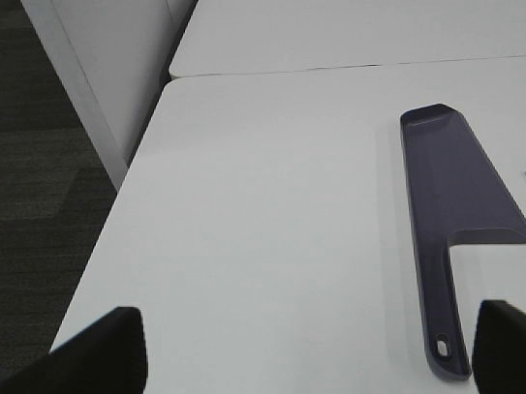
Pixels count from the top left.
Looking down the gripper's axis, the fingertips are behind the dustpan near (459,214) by 33.3 centimetres.
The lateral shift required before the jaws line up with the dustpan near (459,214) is 15.4 centimetres to the right.
